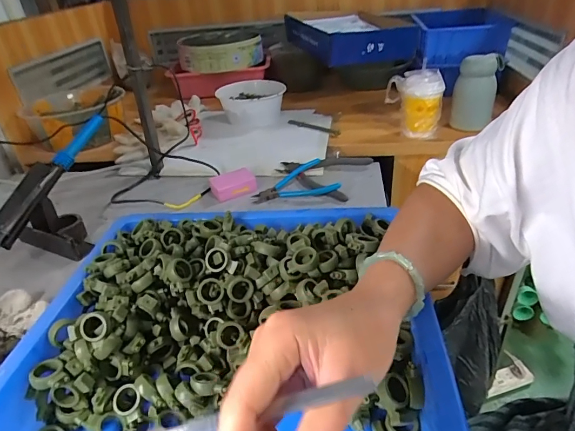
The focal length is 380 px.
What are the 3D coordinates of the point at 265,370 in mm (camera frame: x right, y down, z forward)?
(-11, 80, 197)

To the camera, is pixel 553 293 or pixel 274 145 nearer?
pixel 553 293

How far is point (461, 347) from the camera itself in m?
0.85

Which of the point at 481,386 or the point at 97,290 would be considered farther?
the point at 481,386

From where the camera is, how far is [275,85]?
1.01 metres

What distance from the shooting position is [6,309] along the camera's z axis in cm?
48.8

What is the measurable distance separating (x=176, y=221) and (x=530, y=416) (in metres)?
0.47

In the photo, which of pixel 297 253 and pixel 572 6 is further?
pixel 572 6

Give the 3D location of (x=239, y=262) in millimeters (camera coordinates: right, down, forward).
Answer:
(-50, 50, 405)

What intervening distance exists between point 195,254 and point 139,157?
45.7cm

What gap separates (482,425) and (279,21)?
4.023 feet

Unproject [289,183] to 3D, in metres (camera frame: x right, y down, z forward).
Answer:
(0.004, -0.059, 0.712)

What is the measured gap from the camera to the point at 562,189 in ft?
0.94

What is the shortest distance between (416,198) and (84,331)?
13.41 inches

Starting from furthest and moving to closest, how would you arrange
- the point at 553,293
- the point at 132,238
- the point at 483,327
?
the point at 483,327 > the point at 132,238 > the point at 553,293

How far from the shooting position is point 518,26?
89.9cm

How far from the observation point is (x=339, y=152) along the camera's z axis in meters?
0.79

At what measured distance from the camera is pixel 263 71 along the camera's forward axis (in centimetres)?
109.5

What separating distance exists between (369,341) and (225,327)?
0.619 feet

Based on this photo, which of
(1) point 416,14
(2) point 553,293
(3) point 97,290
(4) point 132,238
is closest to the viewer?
(2) point 553,293

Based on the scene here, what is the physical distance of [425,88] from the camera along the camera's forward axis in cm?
73.2

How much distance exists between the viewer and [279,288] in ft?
1.29

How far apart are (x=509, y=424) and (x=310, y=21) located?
1149mm
